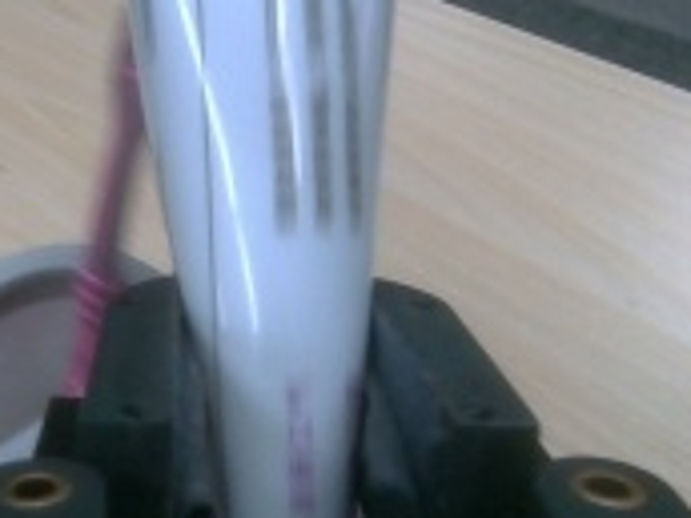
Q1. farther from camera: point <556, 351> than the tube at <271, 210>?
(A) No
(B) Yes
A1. B

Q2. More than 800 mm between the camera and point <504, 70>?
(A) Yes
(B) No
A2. B

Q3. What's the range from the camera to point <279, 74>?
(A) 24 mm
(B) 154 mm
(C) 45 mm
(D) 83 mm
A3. D

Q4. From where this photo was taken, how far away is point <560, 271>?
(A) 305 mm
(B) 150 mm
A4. A

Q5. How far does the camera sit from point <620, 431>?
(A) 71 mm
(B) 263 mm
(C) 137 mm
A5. B

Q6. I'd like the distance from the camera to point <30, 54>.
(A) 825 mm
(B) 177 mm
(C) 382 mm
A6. C

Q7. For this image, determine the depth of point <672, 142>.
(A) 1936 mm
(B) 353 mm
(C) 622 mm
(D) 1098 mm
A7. B

